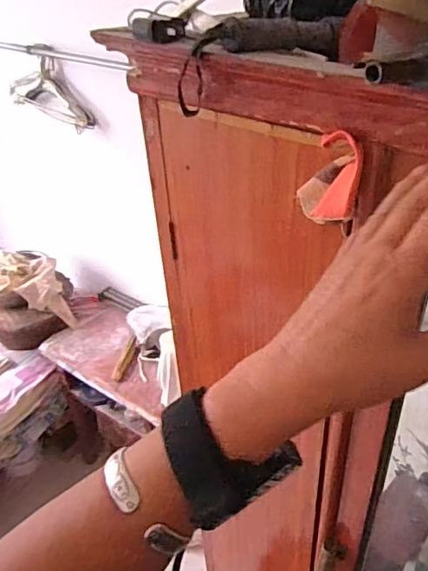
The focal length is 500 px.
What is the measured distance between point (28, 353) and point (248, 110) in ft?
5.567

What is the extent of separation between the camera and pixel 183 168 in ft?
2.315

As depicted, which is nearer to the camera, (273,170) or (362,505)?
(273,170)

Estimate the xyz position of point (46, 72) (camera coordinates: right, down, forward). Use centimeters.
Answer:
(-56.6, -73.7, 185.1)

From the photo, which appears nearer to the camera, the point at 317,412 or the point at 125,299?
the point at 317,412

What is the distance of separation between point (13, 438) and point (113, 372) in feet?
1.561

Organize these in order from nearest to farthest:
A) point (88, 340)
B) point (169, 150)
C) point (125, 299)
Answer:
point (169, 150)
point (88, 340)
point (125, 299)

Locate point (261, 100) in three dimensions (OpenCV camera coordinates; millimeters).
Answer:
(55, -206, 561)

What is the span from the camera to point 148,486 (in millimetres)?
252

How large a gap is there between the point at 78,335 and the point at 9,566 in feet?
5.942

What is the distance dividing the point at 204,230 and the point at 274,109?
230 mm

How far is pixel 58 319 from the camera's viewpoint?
2.083m

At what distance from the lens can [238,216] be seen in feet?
2.227

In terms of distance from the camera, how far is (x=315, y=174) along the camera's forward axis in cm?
55.3

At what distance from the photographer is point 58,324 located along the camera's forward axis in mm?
2075

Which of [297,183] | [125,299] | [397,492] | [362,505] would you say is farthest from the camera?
[125,299]

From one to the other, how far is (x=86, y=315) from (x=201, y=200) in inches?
59.13

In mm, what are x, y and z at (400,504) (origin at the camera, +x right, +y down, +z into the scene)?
(704, 826, 1804)

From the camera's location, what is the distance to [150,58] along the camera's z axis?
64.1 centimetres

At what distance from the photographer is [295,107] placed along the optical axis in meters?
0.536

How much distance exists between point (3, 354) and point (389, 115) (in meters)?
1.955

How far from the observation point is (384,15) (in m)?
0.455

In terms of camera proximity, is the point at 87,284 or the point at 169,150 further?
the point at 87,284
